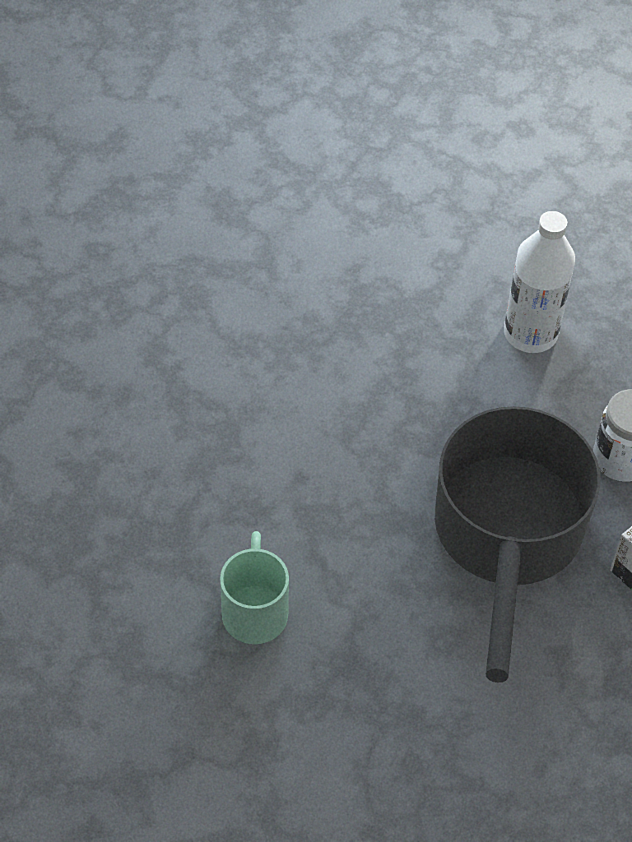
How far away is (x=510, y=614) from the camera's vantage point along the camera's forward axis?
5.646 ft

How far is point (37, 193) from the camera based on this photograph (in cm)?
216.8

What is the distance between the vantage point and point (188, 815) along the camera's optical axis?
1.711 meters

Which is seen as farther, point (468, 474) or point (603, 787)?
point (468, 474)

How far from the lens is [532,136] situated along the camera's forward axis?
2.242 metres

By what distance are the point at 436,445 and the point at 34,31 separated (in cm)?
83.4

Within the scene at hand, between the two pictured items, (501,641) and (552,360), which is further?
(552,360)

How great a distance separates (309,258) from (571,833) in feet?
2.534

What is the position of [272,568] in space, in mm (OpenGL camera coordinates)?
(-45, -154, -1811)

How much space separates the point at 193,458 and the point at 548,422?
395 millimetres

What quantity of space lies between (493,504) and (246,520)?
0.272 meters

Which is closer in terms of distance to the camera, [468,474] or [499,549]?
[499,549]

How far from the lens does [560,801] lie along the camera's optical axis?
1728mm

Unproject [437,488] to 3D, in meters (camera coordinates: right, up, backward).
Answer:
(0.130, -0.073, -1.871)

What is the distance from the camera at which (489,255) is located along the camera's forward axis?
212.7cm

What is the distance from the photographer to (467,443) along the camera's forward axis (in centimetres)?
190.7

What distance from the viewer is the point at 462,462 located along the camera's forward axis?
6.340 ft
